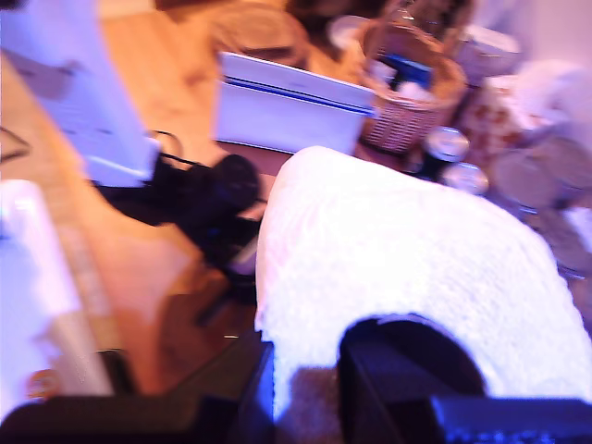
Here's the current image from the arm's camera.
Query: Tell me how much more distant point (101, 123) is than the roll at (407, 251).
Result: 0.243 meters
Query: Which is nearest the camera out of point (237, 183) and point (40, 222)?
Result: point (237, 183)
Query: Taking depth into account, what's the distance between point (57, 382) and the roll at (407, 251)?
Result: 0.504 meters
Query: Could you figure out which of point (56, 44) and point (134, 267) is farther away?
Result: point (134, 267)
